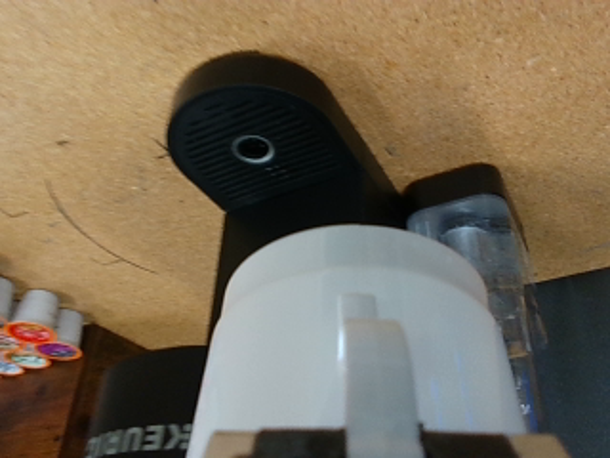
(1) Depth estimate for the spot at pixel (52, 392), please.
A) 46.2 cm B) 66.6 cm
Solution: B
(2) The spot at pixel (557, 386) — depth?
A) 32.0 cm B) 54.3 cm C) 92.1 cm D) 156.2 cm
Solution: B
(3) What's the distance to the spot at pixel (353, 136) from the camera position?
A) 40.6 cm B) 78.5 cm
Solution: A
(4) Please determine how far apart the spot at pixel (178, 155) and the spot at pixel (168, 357) are.
A) 42.1 cm B) 63.3 cm C) 18.6 cm D) 28.0 cm
Solution: C
